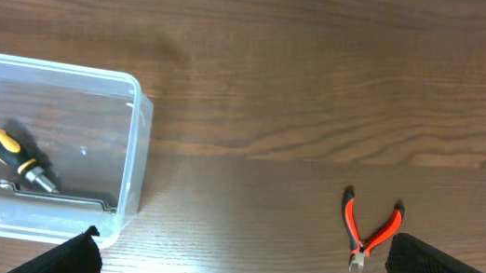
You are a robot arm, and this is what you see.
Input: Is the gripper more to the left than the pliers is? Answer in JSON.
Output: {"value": true}
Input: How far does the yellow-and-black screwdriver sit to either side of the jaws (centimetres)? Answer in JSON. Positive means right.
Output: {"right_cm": -29.6}
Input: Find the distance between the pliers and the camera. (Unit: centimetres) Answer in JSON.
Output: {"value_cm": 40.5}
